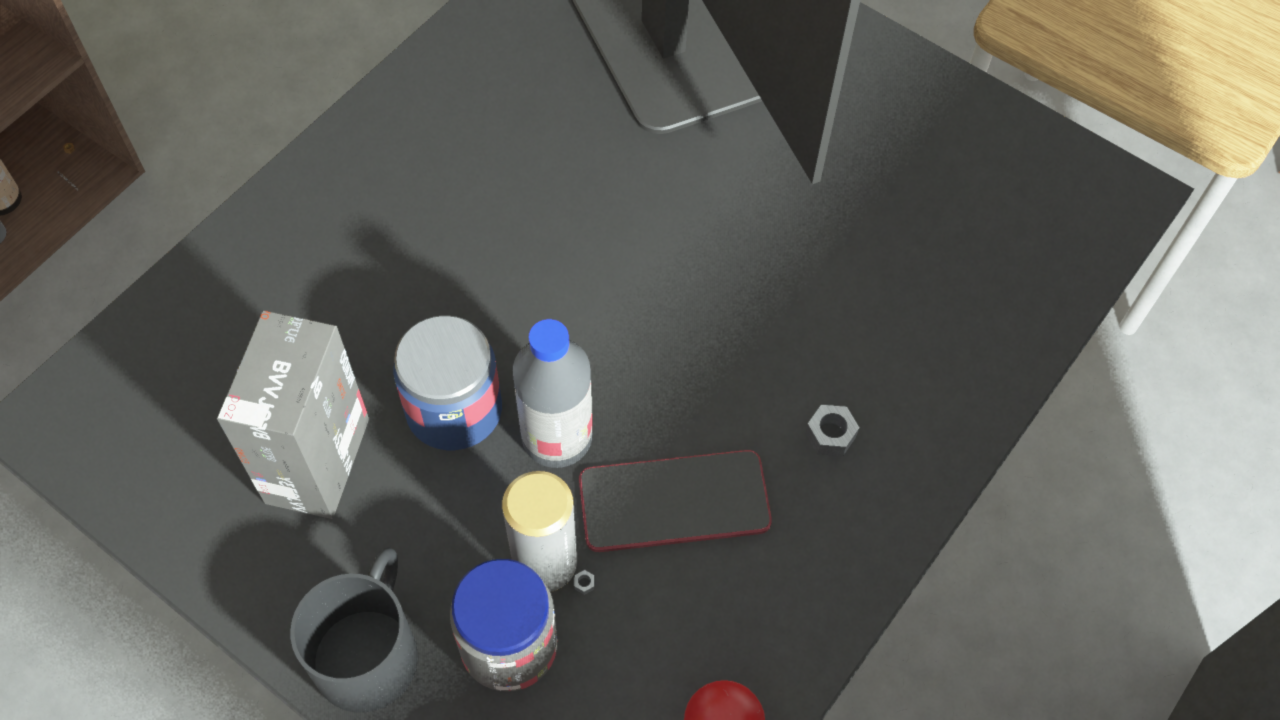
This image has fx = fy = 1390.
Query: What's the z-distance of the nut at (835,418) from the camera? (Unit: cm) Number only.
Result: 122
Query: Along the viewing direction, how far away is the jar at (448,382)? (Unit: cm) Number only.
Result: 113
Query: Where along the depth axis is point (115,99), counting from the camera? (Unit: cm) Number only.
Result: 247
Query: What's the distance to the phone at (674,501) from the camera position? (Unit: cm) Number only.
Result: 118
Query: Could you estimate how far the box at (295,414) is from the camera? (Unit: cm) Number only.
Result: 104
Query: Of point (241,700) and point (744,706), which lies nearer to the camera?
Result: point (744,706)
